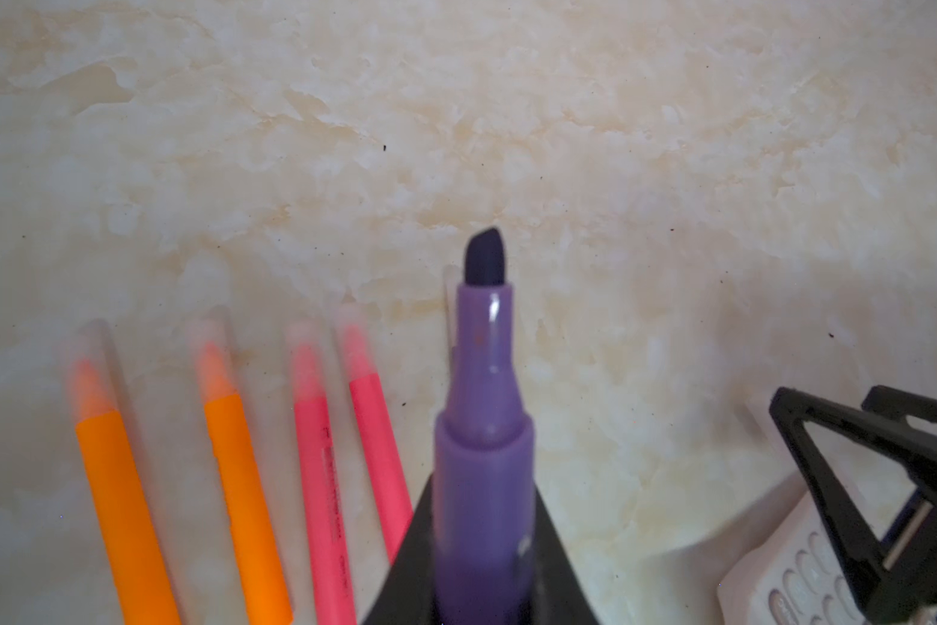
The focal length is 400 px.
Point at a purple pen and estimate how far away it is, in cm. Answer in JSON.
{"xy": [482, 603], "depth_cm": 5.8}
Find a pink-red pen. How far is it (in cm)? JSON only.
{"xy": [378, 443], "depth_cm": 19.2}
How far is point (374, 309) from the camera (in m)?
0.222
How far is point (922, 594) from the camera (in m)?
0.127
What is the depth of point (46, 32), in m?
0.232
